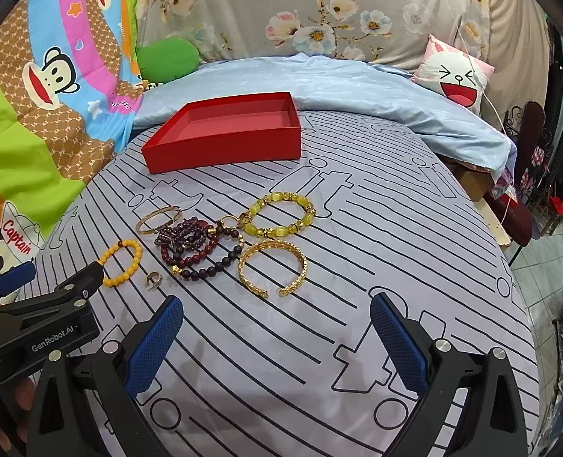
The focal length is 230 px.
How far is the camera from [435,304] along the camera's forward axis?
6.53 inches

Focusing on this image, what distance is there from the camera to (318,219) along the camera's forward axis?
0.798 ft

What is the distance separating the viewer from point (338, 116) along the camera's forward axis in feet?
1.522

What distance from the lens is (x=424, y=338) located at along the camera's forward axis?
69 millimetres

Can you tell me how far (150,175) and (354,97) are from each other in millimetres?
490

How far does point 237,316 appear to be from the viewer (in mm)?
173

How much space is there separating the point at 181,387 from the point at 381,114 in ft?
1.990

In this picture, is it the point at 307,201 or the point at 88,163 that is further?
the point at 88,163

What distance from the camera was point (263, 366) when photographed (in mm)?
144

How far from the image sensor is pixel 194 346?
0.153 meters

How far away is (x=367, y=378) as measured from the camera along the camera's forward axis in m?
0.132

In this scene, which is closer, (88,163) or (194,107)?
(88,163)

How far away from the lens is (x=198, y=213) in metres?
0.257

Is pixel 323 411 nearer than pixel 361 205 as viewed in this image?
Yes

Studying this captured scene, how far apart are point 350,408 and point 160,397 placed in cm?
13.7

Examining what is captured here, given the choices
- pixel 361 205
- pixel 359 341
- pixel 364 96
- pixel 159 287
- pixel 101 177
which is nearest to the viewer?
pixel 359 341

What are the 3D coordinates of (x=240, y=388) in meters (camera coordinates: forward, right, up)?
(0.132, -0.028, -0.110)

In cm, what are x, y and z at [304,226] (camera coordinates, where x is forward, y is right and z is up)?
(23.7, 2.3, 0.2)

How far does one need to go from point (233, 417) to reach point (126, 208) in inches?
11.47

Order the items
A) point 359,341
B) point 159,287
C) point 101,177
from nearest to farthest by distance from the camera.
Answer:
1. point 359,341
2. point 159,287
3. point 101,177

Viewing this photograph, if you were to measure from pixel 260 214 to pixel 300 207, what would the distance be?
0.045 metres

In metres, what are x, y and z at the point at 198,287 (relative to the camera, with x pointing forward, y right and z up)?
(0.192, -0.073, -0.052)

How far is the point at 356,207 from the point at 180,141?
0.820 feet
